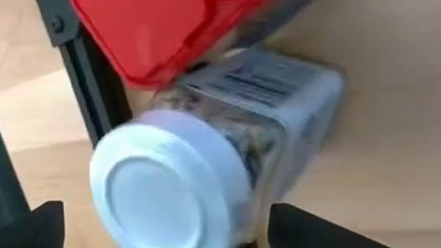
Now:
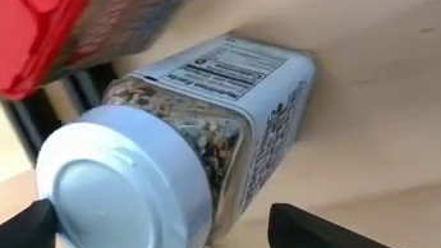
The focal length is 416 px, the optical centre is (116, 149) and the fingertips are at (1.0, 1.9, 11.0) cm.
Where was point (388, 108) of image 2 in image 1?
out of view
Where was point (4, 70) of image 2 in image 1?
[141, 58]
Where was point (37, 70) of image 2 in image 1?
[185, 59]
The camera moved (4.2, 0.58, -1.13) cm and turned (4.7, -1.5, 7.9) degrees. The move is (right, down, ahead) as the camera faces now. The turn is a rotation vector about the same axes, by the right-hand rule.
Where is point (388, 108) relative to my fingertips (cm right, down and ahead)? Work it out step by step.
Same point in image 1: out of view, so can't triangulate
Depth ≈ 14.6 cm
Right of the camera ≈ 9.7 cm
Down from the camera ≈ -1.5 cm
Offset = (right, down, depth) − fingertips = (9.7, -1.5, 14.6) − (1.0, 1.9, 11.0) = (8.7, -3.4, 3.6) cm
Between the fingers? no
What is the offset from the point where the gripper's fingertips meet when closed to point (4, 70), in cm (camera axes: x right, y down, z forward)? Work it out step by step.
Same point in image 1: (141, 58)
Lens distortion: small
Without the rotation = (141, 58) rotated by (-4.7, 1.5, -7.9) degrees = (141, 90)
Parallax in x = 141 − 4 = 137 px
Pixels from centre = 141 − 116 = 25 px
Depth = (focal length × move right − pixels from centre × move ahead) ÷ parallax = (416 × 4.2 − 25 × (-1.13)) ÷ 137 = (1747.2 − (-28.25)) ÷ 137 = 1775.45 ÷ 137 = 13.0 cm
Right of the camera = (x − centre x) × depth ÷ focal length = (4 − 116) × 13.0 ÷ 416 = -3.5 cm
Down from the camera = (y − centre y) × depth ÷ focal length = (70 − 149) × 13.0 ÷ 416 = -2.5 cm
Offset = (right, down, depth) − fingertips = (-3.5, -2.5, 13.0) − (1.0, 1.9, 11.0) = (-4.5, -4.4, 2.0) cm
Between the fingers? no
